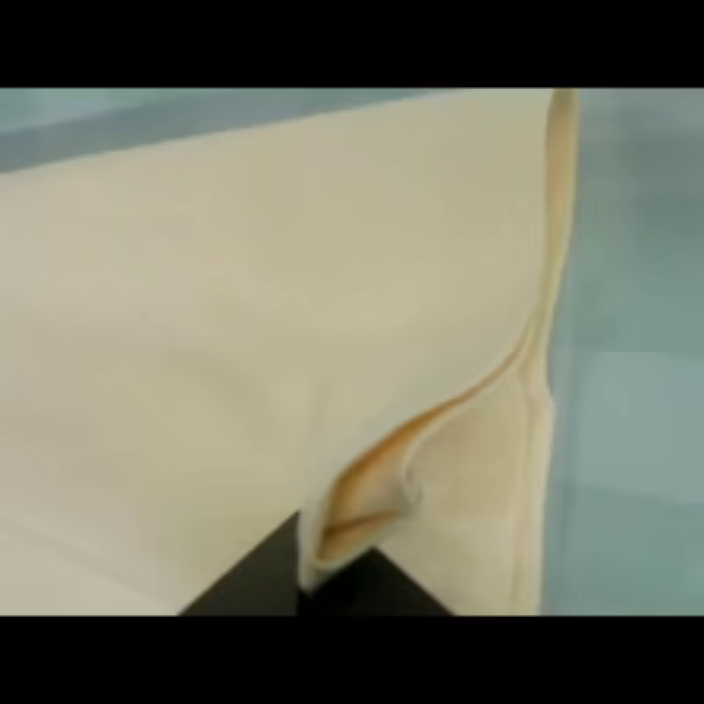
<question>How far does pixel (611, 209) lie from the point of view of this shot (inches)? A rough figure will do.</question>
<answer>It's about 7 in away.</answer>
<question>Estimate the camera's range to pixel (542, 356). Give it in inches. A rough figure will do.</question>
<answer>Estimated at 8 in.</answer>
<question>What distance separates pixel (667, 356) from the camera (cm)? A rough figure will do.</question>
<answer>Close to 19 cm.</answer>
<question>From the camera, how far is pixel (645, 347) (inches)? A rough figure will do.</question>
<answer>Estimated at 8 in.</answer>
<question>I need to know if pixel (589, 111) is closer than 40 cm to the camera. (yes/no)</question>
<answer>yes</answer>
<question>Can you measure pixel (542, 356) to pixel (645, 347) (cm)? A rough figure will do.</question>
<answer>About 3 cm, straight-line.</answer>
